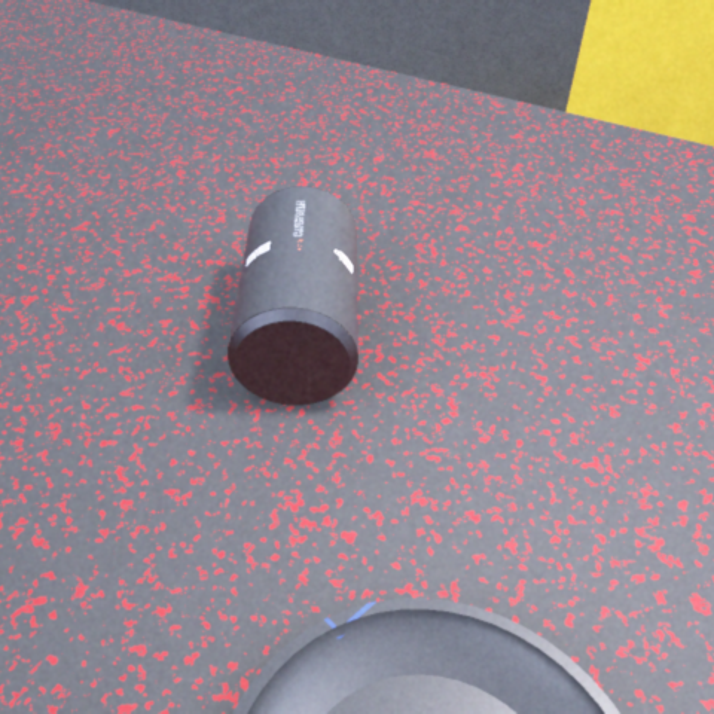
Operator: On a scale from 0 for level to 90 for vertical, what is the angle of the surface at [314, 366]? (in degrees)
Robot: 90
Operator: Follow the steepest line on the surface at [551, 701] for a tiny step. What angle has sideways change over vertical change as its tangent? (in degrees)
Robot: 62
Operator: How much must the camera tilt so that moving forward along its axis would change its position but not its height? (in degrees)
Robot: 42
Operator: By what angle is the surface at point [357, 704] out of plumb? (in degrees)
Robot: 90
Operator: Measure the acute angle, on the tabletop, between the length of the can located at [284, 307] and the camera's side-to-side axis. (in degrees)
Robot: 90
